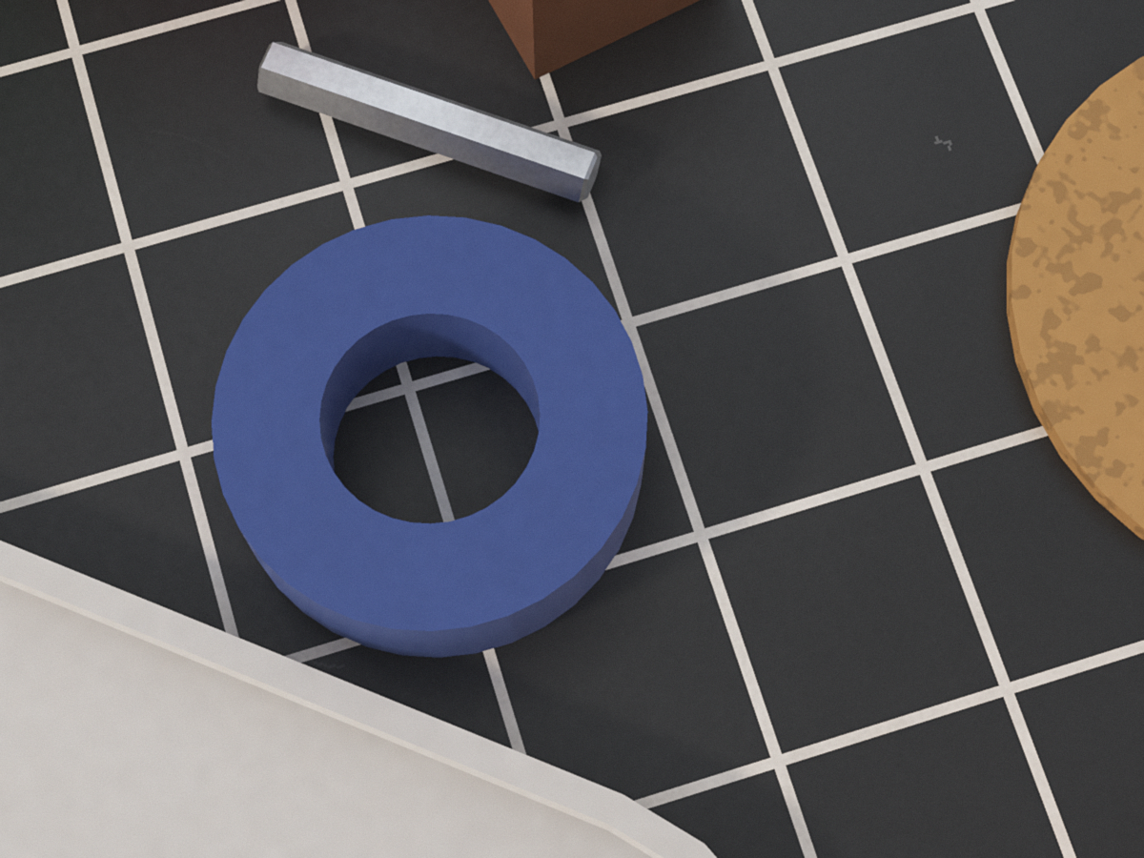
Depth of the spot at pixel (333, 77) from the viewer?
1. 33cm
2. 19cm
3. 6cm
4. 10cm

1.

I want to know how far the spot at pixel (128, 676) is from the camera.
1. 15cm
2. 7cm
3. 31cm

3.

How much distance lies between the spot at pixel (194, 581) and the spot at pixel (570, 505), point to point?
1. 11cm
2. 6cm

2.

The spot at pixel (570, 505): less than 69cm from camera?
1. No
2. Yes

2.

